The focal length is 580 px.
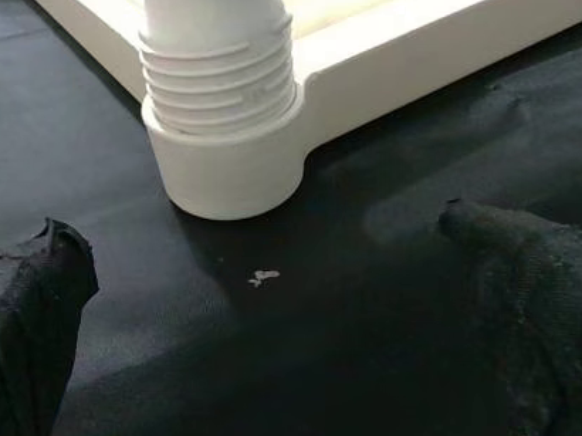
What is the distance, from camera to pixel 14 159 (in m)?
0.227

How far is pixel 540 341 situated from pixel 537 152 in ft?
0.460

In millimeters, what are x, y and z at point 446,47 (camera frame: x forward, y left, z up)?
(222, -59, 65)

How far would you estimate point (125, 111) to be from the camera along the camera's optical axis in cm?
25.3

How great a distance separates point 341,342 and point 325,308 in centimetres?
1.1

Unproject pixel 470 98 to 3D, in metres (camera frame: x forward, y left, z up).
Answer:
(0.234, -0.071, 0.047)

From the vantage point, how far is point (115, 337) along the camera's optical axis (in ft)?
0.523

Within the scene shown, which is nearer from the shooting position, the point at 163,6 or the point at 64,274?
the point at 64,274

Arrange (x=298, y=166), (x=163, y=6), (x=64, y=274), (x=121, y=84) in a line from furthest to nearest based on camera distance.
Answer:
1. (x=121, y=84)
2. (x=298, y=166)
3. (x=163, y=6)
4. (x=64, y=274)

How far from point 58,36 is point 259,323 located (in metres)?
0.248

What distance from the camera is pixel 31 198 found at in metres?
0.207

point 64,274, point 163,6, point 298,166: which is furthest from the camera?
point 298,166

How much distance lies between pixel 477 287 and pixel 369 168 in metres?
0.111

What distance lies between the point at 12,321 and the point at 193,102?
0.341ft

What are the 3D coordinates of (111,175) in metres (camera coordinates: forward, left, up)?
(0.216, 0.068, 0.016)

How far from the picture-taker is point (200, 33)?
0.500ft

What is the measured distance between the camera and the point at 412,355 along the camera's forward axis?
0.177 meters

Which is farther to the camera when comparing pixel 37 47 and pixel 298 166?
pixel 37 47

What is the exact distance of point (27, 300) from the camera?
0.242 ft

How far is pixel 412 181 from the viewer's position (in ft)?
0.652

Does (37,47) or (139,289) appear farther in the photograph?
(37,47)

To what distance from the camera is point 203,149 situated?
6.68 inches

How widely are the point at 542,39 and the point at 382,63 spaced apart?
93 millimetres
